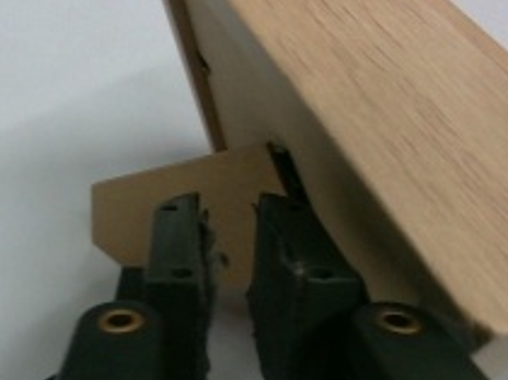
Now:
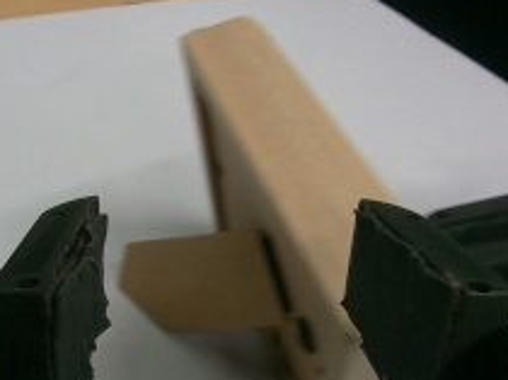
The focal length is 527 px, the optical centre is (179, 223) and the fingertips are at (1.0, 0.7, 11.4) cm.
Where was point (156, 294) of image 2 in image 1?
[136, 249]
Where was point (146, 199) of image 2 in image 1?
[116, 126]
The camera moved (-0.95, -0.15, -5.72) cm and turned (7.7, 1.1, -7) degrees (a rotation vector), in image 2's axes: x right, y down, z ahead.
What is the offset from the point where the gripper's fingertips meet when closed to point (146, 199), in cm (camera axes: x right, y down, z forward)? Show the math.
Match in image 1: (116, 126)
Lens distortion: small
Without the rotation = (116, 126) rotated by (-7.7, -1.1, 7) degrees = (115, 190)
Disparity in x = 115 - 146 = -31 px
Pixels from centre = 115 - 179 = -64 px
Depth = (focal length * move right - pixels from centre * move ahead) / disparity = (527 * (-0.95) - (-64) * (-5.72)) / (-31) = (-500.65 - 366.08) / (-31) = -866.73 / (-31) = 28.0 cm
Right of the camera = (x - centre x) * depth / focal length = (146 - 179) * 28.0 / 527 = -1.8 cm
Down from the camera = (y - centre y) * depth / focal length = (199 - 223) * 28.0 / 527 = -1.3 cm
From the fingertips = (right, down, depth) - fingertips = (-1.8, -1.3, 28.0) - (1.0, 0.7, 11.4) = (-2.8, -2.0, 16.6) cm
Between the fingers? no
